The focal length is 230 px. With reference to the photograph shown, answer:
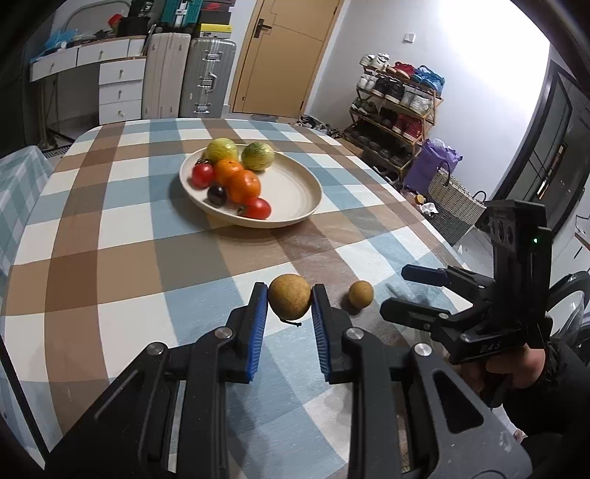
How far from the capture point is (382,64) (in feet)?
4.36

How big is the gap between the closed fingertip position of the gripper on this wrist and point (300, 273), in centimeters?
10.4

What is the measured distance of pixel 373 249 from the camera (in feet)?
0.99

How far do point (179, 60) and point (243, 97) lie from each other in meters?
1.03

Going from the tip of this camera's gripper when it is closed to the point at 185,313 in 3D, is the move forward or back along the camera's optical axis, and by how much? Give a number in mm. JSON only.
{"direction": "forward", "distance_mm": 34}

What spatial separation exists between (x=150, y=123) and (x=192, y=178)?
303 mm

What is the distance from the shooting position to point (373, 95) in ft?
4.81

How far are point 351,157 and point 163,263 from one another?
53.1 cm

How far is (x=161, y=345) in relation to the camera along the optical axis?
6.8 cm

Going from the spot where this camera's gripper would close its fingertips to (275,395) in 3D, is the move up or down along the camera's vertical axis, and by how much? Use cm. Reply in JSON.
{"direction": "down", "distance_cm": 8.8}

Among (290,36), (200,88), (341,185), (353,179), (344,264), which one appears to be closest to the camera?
(344,264)

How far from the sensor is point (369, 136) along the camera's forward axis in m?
1.71

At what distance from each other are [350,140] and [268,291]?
1.91 meters

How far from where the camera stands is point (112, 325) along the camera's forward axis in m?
0.13

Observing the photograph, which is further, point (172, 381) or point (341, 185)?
point (341, 185)

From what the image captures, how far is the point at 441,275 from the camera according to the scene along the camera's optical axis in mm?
208

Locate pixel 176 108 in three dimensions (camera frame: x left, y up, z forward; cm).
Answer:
(85.4, 92.5, 137.7)

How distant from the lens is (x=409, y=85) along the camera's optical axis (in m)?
1.25

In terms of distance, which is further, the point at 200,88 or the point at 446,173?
the point at 200,88

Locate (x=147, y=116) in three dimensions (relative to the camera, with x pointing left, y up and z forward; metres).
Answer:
(1.058, 0.851, 1.291)

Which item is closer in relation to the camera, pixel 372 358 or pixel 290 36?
pixel 372 358

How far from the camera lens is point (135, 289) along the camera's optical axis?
0.16m

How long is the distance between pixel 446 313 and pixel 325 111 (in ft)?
8.72

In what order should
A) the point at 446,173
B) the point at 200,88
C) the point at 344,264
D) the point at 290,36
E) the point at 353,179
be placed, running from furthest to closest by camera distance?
the point at 290,36 → the point at 200,88 → the point at 446,173 → the point at 353,179 → the point at 344,264

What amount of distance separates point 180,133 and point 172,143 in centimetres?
5.7

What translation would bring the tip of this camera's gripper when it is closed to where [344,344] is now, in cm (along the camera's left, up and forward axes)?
(-2.1, -0.8, -5.4)

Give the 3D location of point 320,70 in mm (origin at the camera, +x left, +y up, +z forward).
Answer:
(-370, 1896, 2185)
